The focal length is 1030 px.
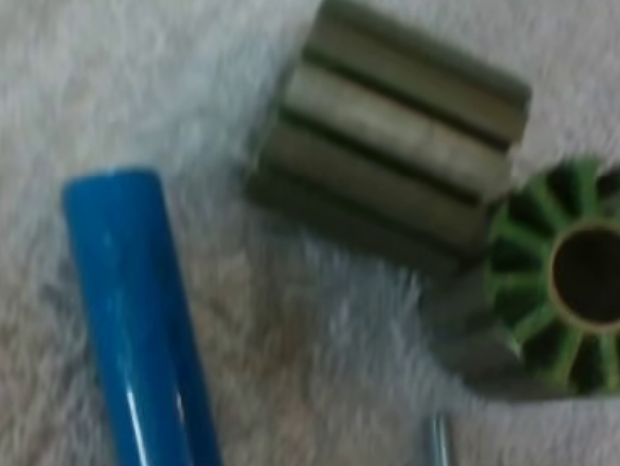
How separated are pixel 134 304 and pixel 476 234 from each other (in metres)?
0.060

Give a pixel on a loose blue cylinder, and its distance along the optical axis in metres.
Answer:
(149, 356), 0.179 metres

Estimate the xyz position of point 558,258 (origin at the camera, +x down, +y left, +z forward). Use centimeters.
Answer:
(0.4, -4.2, 17.4)

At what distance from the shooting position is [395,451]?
0.199 metres

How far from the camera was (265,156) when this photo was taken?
0.175 m

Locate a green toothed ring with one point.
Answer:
[593, 277]

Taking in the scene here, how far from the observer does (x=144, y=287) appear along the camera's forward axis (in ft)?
0.592

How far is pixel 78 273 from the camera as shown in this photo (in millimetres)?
185

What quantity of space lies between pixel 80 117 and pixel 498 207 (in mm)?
82

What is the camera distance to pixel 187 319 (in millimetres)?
185

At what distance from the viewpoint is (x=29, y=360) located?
7.49 inches

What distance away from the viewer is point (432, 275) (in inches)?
7.35

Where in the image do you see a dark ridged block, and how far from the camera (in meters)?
(390, 133), 0.175 meters

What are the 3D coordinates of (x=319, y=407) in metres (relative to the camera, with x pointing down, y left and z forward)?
(0.034, -0.002, 0.198)

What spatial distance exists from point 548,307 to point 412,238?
2.7 centimetres

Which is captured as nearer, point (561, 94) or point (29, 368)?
point (29, 368)

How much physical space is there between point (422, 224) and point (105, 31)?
7.4 centimetres

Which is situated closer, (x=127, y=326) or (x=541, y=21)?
(x=127, y=326)

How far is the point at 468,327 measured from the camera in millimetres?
178
